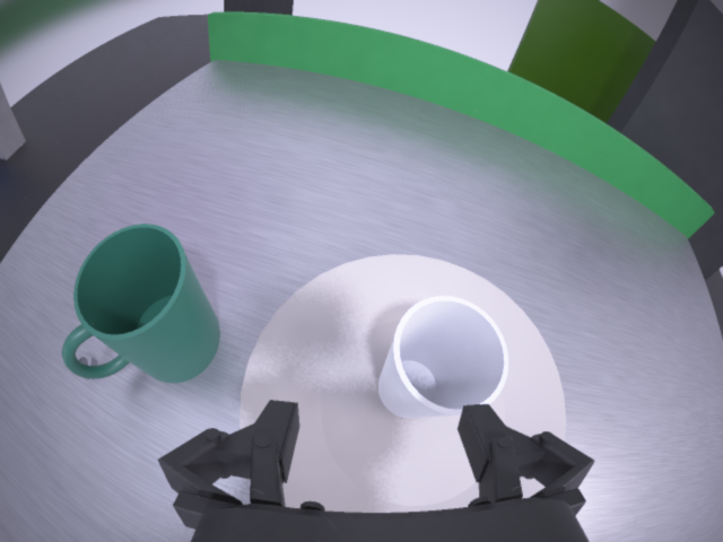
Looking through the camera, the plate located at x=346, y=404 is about 22 cm away.
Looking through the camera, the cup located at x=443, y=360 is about 22 cm away.
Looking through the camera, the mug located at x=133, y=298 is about 21 cm away.
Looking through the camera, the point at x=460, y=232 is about 34 cm away.
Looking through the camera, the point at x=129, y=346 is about 14 cm away.
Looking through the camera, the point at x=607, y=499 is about 19 cm away.
